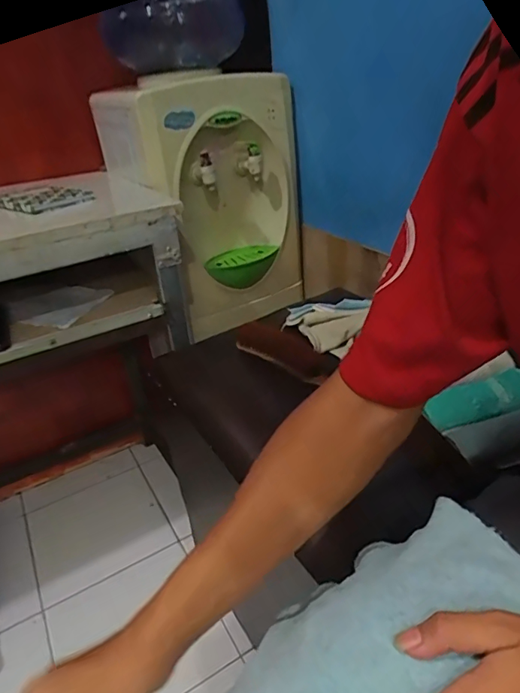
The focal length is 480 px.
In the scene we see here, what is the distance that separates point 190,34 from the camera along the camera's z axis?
2.901 ft

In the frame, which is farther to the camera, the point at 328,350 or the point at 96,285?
the point at 96,285

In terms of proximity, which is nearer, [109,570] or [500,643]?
[500,643]

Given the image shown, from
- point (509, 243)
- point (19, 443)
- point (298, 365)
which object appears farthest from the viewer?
point (19, 443)

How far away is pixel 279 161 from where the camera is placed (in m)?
0.97

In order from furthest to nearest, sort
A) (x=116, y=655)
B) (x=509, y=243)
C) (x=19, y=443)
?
(x=19, y=443), (x=116, y=655), (x=509, y=243)

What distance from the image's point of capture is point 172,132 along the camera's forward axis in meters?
0.82

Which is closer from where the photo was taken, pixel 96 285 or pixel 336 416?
pixel 336 416

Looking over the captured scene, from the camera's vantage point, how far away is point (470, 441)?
1.608 ft

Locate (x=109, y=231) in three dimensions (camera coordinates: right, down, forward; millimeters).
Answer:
(-219, -168, 701)

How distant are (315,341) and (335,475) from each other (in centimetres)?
37.3

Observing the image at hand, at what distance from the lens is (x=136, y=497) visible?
1281mm

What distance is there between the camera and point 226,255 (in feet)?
3.34

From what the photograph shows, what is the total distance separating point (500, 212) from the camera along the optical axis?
0.793ft

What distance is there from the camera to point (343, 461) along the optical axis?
34.4 cm

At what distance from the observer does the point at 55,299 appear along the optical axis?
0.88 metres

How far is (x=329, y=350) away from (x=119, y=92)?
2.106 feet

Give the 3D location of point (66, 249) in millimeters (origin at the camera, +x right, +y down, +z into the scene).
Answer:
(-267, -133, 665)

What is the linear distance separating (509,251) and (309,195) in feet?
2.73

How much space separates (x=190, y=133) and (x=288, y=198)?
0.805 feet

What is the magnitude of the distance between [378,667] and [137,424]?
1.16m

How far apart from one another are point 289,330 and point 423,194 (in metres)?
0.46

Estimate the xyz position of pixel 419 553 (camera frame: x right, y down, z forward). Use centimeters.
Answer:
(11.3, 14.6, 33.9)
